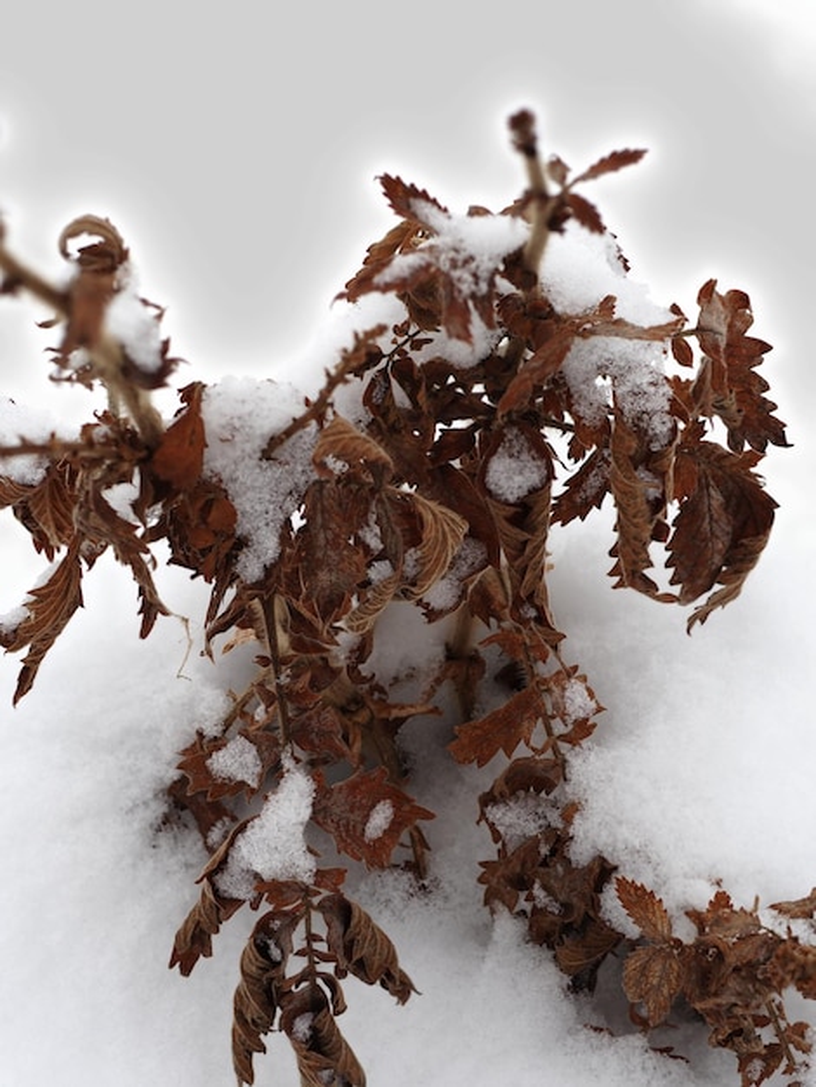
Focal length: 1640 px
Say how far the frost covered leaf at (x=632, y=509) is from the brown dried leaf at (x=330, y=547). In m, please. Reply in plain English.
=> Just about 0.078m.
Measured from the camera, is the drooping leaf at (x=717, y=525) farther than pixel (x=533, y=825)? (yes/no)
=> no
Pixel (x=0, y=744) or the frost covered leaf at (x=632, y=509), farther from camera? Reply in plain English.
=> Pixel (x=0, y=744), I'd say.
